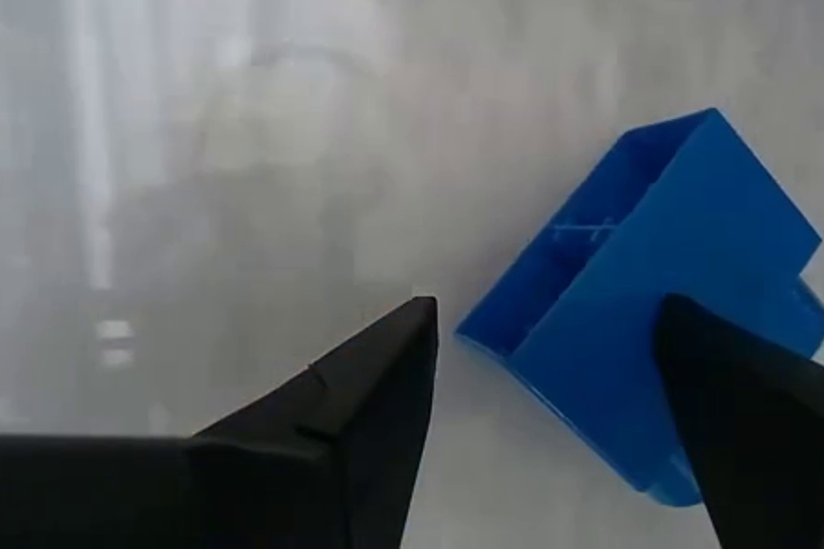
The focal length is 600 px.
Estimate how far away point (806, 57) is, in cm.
15.3
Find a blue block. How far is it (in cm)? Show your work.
Location: (680, 220)
Endpoints: (569, 425), (776, 182)
Size in pixels = √((776 - 569)² + (425 - 182)²) = 319 px
Physical size ≈ 6.0 cm
Depth = focal length × physical size / size in pixels = 600 × 6.0 / 319 = 11.3 cm
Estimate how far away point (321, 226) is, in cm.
11.4
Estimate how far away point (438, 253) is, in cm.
12.2
